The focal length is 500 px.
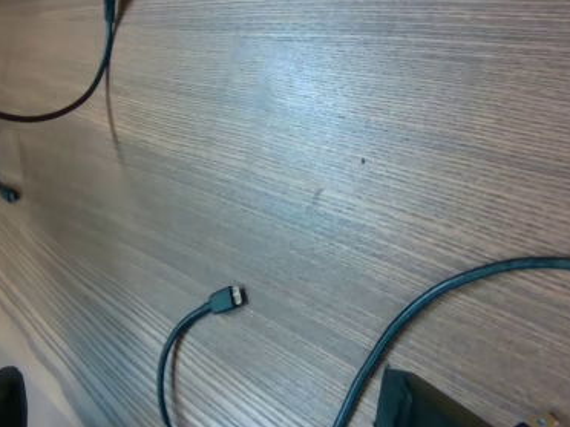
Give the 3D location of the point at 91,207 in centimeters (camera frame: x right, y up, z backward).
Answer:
(-18.2, 0.6, -44.5)

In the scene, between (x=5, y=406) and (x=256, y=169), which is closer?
(x=5, y=406)

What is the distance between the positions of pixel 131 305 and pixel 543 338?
0.293m

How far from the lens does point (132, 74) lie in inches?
16.81

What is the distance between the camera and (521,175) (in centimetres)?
25.9

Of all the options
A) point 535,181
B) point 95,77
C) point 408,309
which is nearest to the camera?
point 535,181

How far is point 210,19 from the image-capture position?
38.0cm

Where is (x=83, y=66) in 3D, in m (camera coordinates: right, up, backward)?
(-0.200, 0.147, -0.469)

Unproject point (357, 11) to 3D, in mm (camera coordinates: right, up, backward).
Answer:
(43, 124, -313)

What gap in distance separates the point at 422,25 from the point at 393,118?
0.176ft

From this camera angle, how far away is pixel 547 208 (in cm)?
25.2

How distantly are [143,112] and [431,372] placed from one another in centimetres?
29.7

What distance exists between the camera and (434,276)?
27.6 centimetres

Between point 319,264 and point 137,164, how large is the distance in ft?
0.632

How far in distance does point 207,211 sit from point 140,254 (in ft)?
0.267

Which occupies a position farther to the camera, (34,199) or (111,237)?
(34,199)

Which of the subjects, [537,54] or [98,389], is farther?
[98,389]

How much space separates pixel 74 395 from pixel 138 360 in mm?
101

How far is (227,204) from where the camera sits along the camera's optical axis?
35.6 cm

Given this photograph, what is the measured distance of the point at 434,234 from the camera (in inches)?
10.95

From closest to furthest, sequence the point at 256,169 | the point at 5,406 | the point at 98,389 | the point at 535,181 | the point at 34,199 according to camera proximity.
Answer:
the point at 5,406 < the point at 535,181 < the point at 256,169 < the point at 98,389 < the point at 34,199

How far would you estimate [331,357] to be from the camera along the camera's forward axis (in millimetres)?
304

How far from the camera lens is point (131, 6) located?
43.6 cm
